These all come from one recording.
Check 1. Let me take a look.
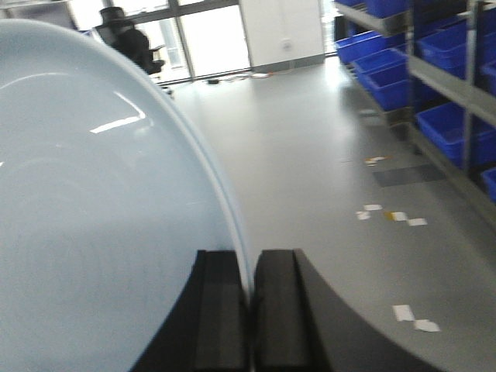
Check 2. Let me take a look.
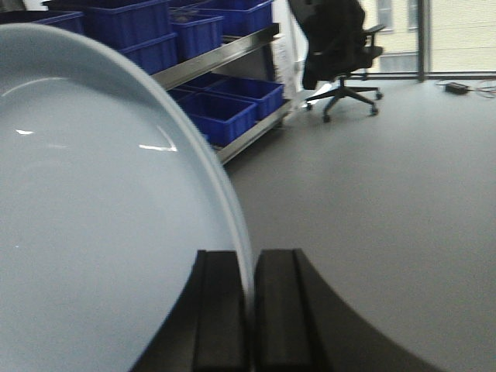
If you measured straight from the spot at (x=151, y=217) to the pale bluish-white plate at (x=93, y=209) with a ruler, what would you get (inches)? Estimated: 1.0in.
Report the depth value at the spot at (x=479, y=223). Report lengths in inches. The camera is 63.7in from the spot at (x=479, y=223).
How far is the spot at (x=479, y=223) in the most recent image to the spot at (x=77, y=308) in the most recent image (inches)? ~70.4in
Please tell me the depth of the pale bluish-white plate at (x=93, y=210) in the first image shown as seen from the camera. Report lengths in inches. Its depth is about 5.8in.
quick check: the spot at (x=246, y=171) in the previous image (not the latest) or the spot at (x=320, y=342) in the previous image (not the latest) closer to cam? The spot at (x=320, y=342) in the previous image (not the latest) sits closer.
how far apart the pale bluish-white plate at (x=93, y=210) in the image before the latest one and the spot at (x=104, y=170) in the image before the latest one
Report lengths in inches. It comes to 0.6in.
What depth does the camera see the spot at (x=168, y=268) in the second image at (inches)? Roughly 6.0in.
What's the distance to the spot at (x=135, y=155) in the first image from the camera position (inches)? It's roughly 5.6in from the lens.
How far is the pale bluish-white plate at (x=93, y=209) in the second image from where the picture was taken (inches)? It's about 6.4in away.
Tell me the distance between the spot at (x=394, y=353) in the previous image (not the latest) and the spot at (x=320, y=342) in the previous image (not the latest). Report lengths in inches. About 0.5in.
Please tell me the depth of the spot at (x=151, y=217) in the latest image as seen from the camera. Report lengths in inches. 6.3in from the camera.
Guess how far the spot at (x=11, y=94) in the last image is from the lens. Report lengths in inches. About 7.1in.
